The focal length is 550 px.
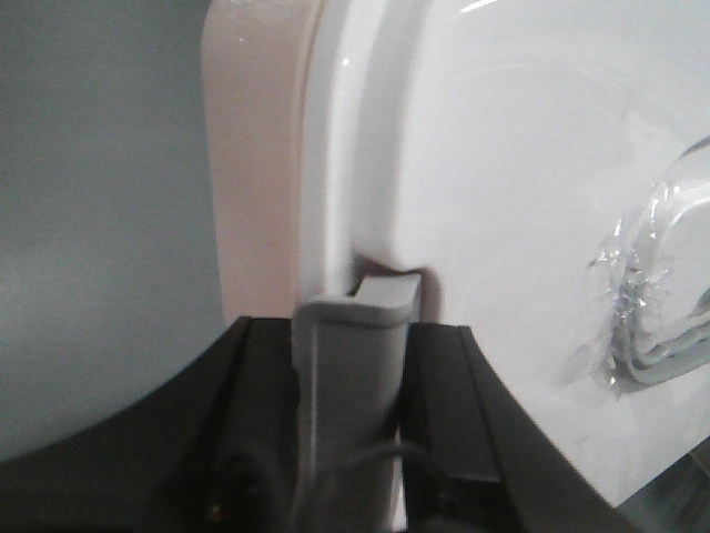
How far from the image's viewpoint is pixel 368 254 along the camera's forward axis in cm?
11.4

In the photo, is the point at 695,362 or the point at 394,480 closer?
the point at 394,480

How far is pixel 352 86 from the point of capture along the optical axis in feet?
0.340

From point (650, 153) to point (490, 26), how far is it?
77 millimetres

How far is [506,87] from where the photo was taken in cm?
11.7

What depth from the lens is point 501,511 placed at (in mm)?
64

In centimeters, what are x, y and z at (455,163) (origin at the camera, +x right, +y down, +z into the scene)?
(2.4, -1.7, 11.7)

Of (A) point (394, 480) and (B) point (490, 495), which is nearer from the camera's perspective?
(B) point (490, 495)

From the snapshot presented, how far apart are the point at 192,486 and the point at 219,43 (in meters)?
0.087

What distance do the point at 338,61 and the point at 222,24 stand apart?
0.101 feet

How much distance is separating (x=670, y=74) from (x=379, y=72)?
0.092m

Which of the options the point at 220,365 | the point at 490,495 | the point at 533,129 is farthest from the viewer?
the point at 533,129

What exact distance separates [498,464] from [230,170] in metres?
0.082

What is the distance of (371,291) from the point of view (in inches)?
4.19

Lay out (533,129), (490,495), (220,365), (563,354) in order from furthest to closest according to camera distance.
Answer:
(563,354)
(533,129)
(220,365)
(490,495)

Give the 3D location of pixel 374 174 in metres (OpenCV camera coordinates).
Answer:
(0.007, -0.013, 0.109)

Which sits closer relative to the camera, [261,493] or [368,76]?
[261,493]

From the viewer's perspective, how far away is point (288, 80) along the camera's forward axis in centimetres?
10.6

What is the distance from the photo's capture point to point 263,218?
0.121 m

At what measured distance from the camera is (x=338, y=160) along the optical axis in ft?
0.356

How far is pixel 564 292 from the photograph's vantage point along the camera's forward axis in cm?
16.4

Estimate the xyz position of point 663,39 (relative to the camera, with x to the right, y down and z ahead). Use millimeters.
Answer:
(81, -51, 139)
